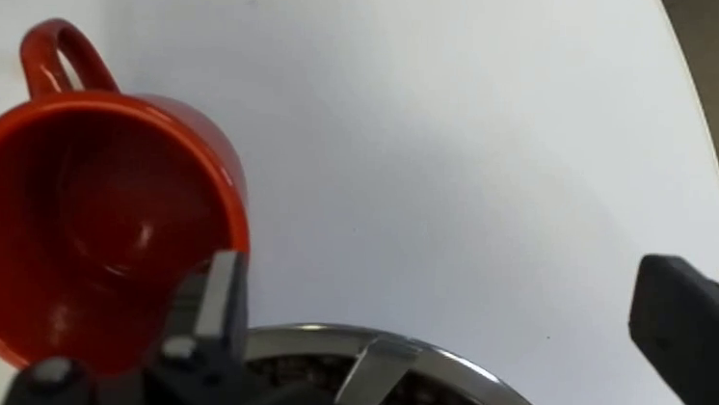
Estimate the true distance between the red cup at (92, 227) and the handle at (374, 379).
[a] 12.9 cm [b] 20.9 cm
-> [a]
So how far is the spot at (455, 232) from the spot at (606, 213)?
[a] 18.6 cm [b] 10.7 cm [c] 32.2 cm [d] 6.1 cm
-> [d]
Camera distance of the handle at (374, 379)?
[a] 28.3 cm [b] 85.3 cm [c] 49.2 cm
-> [a]
